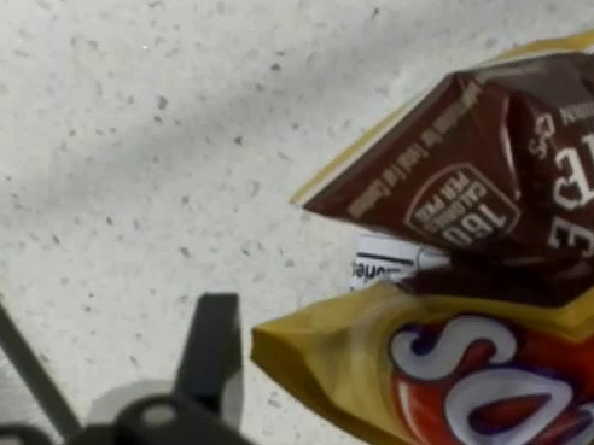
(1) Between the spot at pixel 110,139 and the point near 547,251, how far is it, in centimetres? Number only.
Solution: 11.6
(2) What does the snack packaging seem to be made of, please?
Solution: Thin, shiny plastic film
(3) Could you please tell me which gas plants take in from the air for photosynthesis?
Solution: Carbon dioxide
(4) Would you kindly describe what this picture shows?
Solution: Shiny snack packaging in brown, yellow and red lies on a pale speckled surface, with part of a dark gripper visible nearby.
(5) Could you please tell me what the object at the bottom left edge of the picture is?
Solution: It appears to be part of a dark robotic gripper.
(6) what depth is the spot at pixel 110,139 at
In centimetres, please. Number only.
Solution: 22.6
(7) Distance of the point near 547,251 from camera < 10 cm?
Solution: nope
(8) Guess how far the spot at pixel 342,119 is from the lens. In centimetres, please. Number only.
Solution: 21.6
